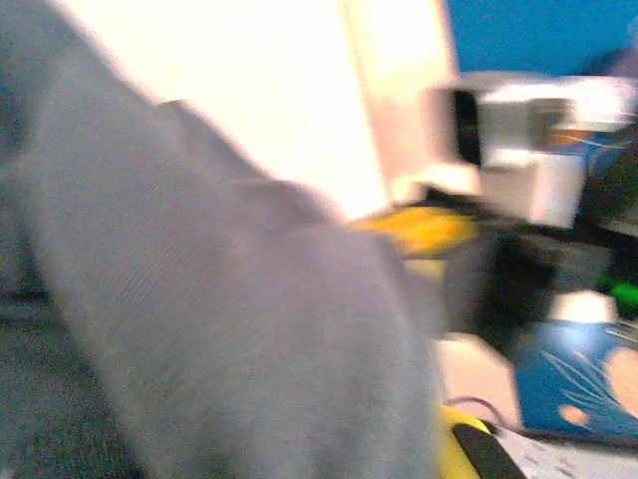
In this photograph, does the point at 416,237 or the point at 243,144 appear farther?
the point at 243,144

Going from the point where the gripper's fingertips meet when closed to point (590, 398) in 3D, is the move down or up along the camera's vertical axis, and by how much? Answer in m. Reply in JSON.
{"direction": "down", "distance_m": 0.226}

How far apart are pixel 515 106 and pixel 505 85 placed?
0.43 inches

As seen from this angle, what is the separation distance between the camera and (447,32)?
1.842 ft

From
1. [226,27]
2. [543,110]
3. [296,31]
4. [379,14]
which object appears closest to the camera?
[543,110]

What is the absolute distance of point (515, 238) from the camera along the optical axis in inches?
7.27

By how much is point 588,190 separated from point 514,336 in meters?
0.10

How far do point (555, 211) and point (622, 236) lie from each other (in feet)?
0.12

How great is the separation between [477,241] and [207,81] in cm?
26.1

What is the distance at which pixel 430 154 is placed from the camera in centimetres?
63.6

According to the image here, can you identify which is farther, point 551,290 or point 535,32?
point 535,32

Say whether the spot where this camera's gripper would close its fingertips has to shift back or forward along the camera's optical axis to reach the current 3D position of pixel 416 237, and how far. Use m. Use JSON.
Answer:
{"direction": "forward", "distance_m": 0.087}

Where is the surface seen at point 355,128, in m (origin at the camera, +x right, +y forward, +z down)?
(0.051, 0.556, -0.157)

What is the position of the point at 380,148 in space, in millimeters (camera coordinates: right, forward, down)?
(96, 622, -144)

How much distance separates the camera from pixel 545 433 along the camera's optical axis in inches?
26.87

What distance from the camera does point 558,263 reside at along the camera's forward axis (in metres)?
0.17

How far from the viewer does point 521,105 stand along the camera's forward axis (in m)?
0.17

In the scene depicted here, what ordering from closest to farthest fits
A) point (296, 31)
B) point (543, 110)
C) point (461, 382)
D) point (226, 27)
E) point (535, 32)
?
point (543, 110), point (226, 27), point (296, 31), point (535, 32), point (461, 382)

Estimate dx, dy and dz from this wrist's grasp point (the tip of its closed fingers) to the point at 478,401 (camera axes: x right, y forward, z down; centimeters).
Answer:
(30.8, 66.7, 28.3)

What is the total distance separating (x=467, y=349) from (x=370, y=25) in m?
0.59

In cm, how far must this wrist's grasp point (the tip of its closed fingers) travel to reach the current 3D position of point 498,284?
13.0

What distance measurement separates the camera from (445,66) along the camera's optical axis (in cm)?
57.9

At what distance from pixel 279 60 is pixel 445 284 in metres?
0.34

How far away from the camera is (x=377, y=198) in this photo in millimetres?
594

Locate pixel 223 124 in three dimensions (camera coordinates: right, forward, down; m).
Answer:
(-0.083, 0.337, -0.099)

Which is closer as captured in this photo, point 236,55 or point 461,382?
point 236,55

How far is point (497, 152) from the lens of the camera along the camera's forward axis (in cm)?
19.1
